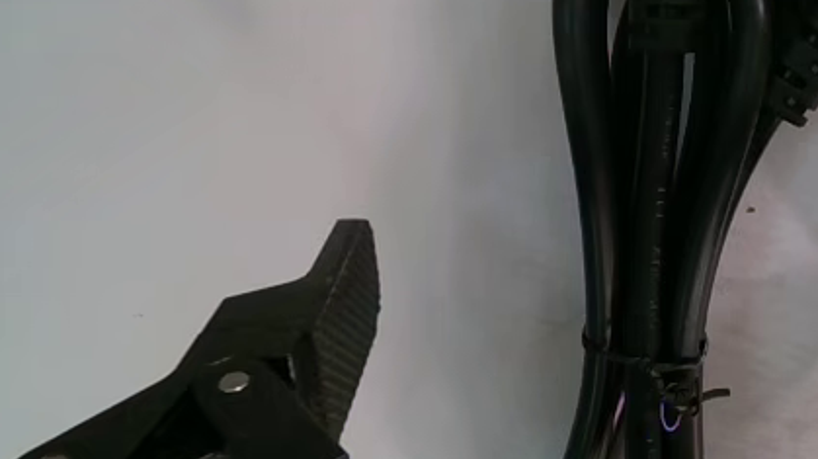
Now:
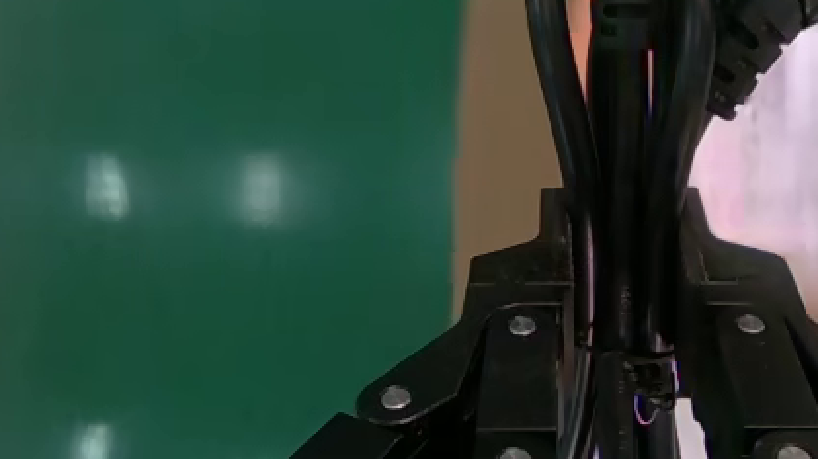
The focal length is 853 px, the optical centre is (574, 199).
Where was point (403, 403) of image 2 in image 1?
on the gripper
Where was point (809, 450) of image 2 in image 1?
on the gripper
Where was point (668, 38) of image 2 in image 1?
moved
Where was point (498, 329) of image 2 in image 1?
on the gripper
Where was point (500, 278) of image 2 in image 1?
on the gripper
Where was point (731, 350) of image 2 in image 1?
on the gripper
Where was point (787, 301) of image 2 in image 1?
on the gripper
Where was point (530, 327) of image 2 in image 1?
on the gripper
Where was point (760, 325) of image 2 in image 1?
on the gripper
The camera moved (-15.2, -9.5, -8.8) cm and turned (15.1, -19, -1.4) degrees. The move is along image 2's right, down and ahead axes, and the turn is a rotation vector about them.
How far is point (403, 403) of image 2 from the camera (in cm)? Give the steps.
Same point in image 1: it moves with the camera, so can't triangulate
Depth ≈ 10.5 cm
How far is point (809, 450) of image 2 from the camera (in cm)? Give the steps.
Same point in image 1: it moves with the camera, so can't triangulate
Depth ≈ 9.2 cm
